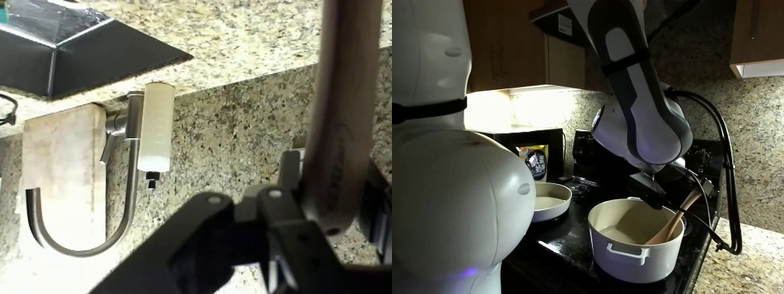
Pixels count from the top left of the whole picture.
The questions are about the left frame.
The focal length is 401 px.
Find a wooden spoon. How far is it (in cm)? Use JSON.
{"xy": [354, 38], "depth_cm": 13.3}
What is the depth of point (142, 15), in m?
0.555
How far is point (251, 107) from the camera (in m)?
0.765
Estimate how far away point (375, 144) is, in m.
0.604
